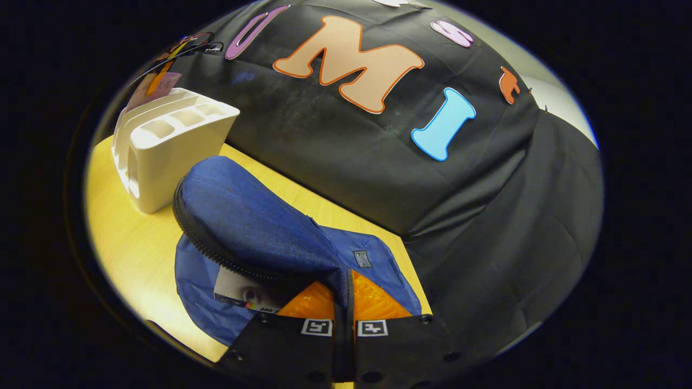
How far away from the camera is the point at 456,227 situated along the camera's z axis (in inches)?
25.93

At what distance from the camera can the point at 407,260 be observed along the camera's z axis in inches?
20.63

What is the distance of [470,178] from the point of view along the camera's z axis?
555mm

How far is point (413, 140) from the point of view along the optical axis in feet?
1.593

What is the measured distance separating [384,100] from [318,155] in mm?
273

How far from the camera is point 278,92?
0.383m

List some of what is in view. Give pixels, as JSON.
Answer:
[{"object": "bag", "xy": [248, 216]}]

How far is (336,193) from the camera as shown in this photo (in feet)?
1.896

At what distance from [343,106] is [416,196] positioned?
42.6cm

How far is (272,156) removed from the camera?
0.498 meters

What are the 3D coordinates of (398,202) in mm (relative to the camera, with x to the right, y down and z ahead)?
(187, 12, 604)

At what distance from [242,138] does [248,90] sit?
0.185 metres

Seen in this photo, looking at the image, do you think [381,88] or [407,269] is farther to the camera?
[407,269]

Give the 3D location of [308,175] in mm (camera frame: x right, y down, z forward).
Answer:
(-123, -87, 537)

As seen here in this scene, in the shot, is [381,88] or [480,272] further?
[480,272]

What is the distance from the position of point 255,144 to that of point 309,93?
24.8 centimetres

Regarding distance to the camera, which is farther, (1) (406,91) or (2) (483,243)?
(2) (483,243)

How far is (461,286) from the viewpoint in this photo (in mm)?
566
